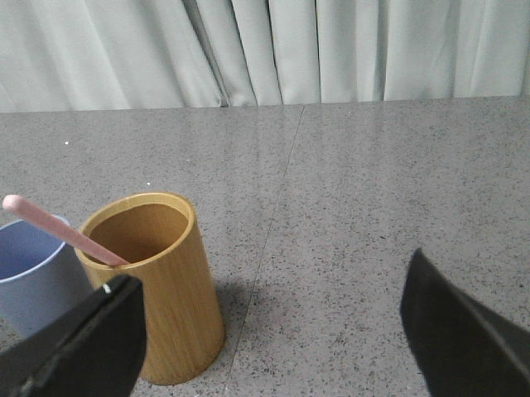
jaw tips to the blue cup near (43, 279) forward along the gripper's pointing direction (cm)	16.0
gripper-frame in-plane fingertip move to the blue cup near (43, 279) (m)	left: 0.164 and down: 0.097
